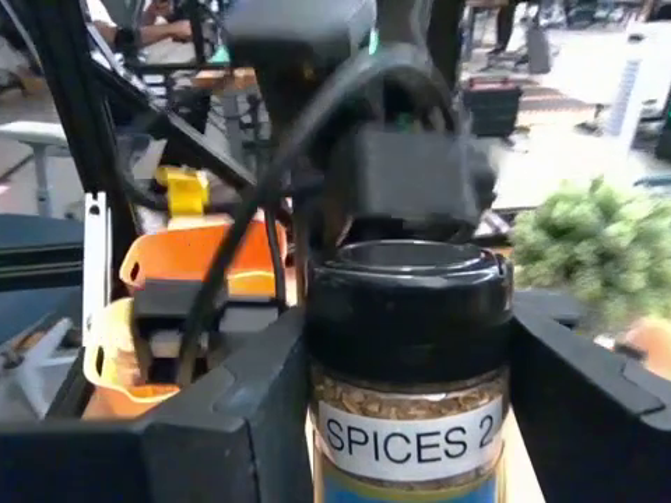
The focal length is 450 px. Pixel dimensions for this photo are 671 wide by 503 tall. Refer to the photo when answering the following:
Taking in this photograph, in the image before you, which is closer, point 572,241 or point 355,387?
point 355,387

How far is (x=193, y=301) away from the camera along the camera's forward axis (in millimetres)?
160

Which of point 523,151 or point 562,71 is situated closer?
point 523,151

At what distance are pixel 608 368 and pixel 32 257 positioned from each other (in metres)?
0.62

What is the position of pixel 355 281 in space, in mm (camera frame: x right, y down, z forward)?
(4, 5, 83)

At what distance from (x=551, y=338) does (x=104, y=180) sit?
0.48 m

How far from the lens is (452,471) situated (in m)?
0.08

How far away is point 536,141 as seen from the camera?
3.58 meters

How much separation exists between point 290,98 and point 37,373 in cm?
152.7

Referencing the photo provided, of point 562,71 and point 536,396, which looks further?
point 562,71

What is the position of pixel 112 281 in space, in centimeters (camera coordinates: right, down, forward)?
(-22.9, 3.1, 47.6)

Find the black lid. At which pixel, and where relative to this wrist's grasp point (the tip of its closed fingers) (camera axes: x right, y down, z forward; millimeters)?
(410, 315), offset (-2, -7, -29)

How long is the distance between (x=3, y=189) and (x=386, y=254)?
3.44 meters

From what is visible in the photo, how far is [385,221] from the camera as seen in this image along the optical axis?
14.5 cm

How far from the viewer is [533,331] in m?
0.09

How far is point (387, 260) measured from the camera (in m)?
0.09

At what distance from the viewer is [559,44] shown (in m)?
4.47

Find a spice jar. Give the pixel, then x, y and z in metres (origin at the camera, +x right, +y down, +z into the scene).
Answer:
[406, 366], at (0.013, 0.021, 0.081)

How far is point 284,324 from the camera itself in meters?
0.09
